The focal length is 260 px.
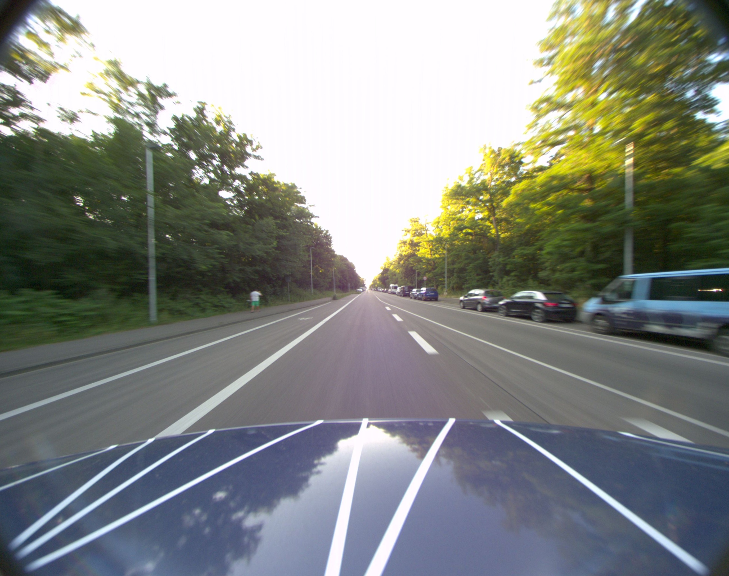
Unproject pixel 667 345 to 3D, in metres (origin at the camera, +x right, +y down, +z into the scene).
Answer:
(8.95, 1.62, 7.59)

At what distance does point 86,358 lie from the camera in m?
6.88

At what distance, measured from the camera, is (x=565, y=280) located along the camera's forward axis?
1885cm

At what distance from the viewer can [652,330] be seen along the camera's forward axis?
6916 millimetres

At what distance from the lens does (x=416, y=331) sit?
959cm

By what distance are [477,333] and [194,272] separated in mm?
15843

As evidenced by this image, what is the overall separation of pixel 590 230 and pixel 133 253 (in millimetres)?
23271

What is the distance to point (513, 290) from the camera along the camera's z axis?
2341 centimetres

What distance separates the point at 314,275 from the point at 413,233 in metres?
30.3

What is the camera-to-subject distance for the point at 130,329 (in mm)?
11117

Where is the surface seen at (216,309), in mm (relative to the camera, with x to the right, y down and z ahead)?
(-10107, 1261, 17366)

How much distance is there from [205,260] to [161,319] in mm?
4673

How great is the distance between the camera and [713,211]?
10026 millimetres

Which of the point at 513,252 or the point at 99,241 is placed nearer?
the point at 99,241

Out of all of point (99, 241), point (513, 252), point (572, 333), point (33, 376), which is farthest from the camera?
point (513, 252)

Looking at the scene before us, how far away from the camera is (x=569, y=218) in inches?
621

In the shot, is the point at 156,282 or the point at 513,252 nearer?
the point at 156,282

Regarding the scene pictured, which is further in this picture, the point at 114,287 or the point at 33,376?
the point at 114,287

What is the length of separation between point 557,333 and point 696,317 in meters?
3.65

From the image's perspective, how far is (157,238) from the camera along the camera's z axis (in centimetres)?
1317

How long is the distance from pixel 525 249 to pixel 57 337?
30.1 meters

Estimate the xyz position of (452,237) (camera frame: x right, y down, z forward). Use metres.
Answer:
(11.56, -7.09, 34.17)

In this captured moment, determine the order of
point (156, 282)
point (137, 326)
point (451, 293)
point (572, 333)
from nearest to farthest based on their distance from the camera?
point (572, 333)
point (137, 326)
point (156, 282)
point (451, 293)
